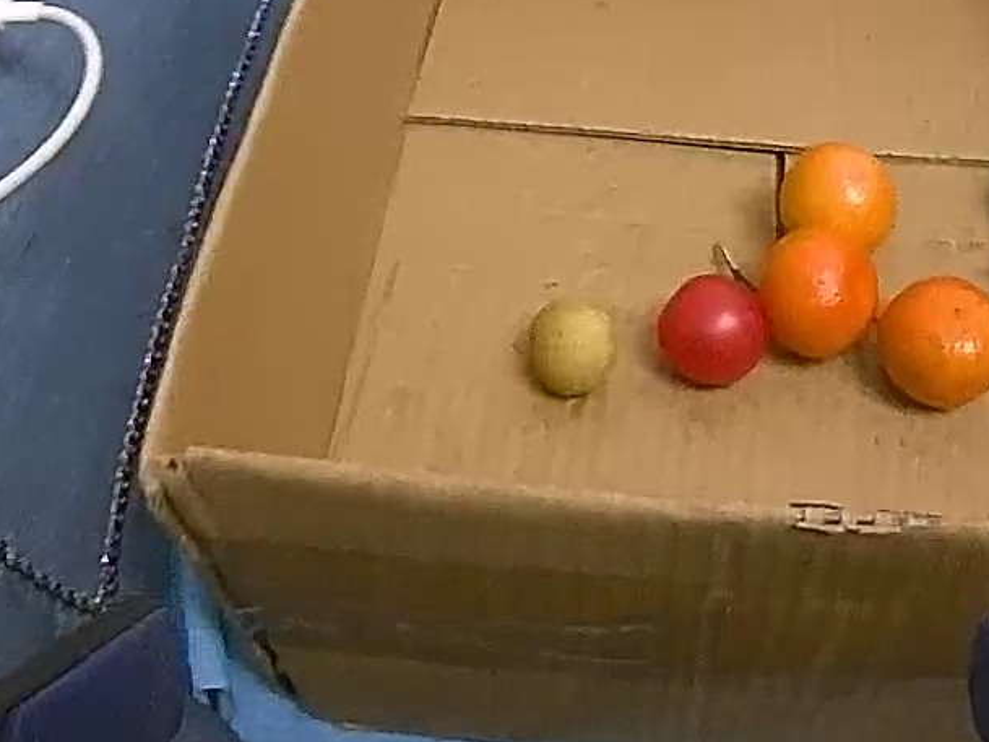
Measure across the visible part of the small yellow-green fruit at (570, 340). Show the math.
Actual size ~ 3.0 cm
Edge pixels: (570, 299), (570, 400)
Apparent size = 400 - 299 = 101 px
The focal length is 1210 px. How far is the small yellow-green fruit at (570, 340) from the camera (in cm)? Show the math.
Distance from the camera = focal length * actual size / apparent size = 1210 * 3.0 / 101 = 35.9 cm
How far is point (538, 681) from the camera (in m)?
0.290
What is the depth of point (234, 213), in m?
0.279
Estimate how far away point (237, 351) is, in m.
0.283
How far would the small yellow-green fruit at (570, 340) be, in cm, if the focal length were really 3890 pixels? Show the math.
Distance from the camera = focal length * actual size / apparent size = 3890 * 3.0 / 101 = 115.5 cm
